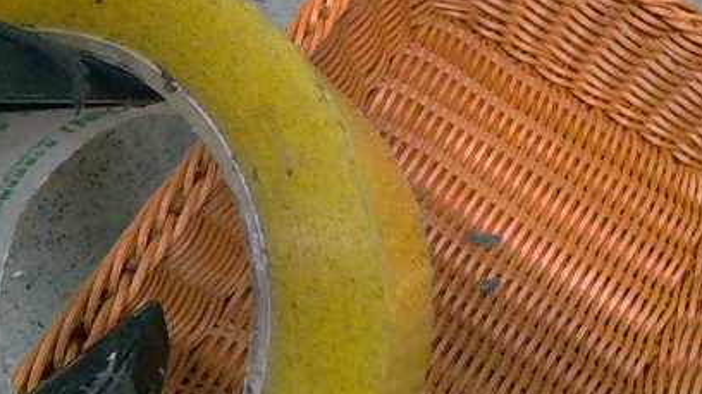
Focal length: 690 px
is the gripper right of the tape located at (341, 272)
yes
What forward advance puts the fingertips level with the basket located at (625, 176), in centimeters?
The basket located at (625, 176) is 20.4cm ahead.
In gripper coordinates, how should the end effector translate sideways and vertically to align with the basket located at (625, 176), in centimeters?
Go 10.6cm right and 9.6cm down.
